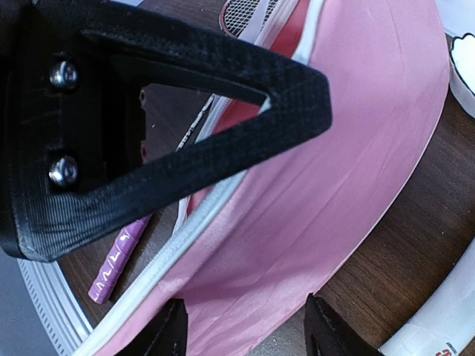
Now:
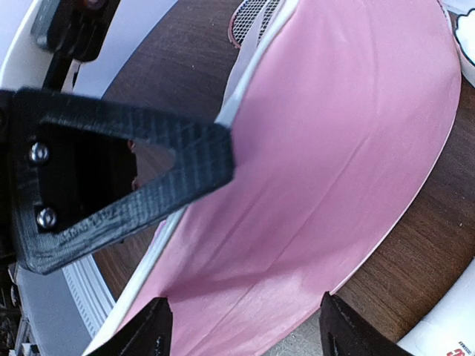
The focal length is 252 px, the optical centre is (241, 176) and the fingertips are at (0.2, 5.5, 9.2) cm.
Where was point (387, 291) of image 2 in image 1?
[372, 295]
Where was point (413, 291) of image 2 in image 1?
[397, 296]
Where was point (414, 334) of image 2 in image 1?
[401, 335]
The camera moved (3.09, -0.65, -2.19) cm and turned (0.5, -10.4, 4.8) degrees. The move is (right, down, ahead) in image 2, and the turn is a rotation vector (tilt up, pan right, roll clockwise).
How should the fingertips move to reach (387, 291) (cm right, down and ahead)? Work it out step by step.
In image 1: (372, 295)
Lens distortion: large, but it has little effect on this depth
Corrected for the turn = (372, 295) rotated by (-0.5, 10.4, -4.8) degrees = (449, 298)
Parallax in x = 449 - 387 = 62 px
Pixels from centre = 449 - 241 = 208 px
Depth = (focal length * move right - pixels from centre * move ahead) / parallax = (252 * 3.09 - 208 * (-2.19)) / 62 = (778.68 - (-455.52)) / 62 = 1234.2 / 62 = 19.9 cm
Right of the camera ~ 14.3 cm
Down from the camera ~ 11.2 cm
From the fingertips = (right, down, depth) - fingertips = (14.3, 11.2, 19.9) - (0.2, 5.5, 9.2) = (14.1, 5.7, 10.7) cm
Between the fingers? no
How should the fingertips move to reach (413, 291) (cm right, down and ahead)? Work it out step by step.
In image 1: (397, 296)
Lens distortion: large, but it has little effect on this depth
Corrected for the turn = (397, 296) rotated by (-0.5, 10.4, -4.8) degrees = (482, 299)
Parallax in x = 482 - 413 = 69 px
Pixels from centre = 482 - 241 = 241 px
Depth = (focal length * move right - pixels from centre * move ahead) / parallax = (252 * 3.09 - 241 * (-2.19)) / 69 = (778.68 - (-527.79)) / 69 = 1306.47 / 69 = 18.9 cm
Right of the camera ~ 17.0 cm
Down from the camera ~ 11.3 cm
From the fingertips = (right, down, depth) - fingertips = (17.0, 11.3, 18.9) - (0.2, 5.5, 9.2) = (16.8, 5.8, 9.7) cm
Between the fingers? no
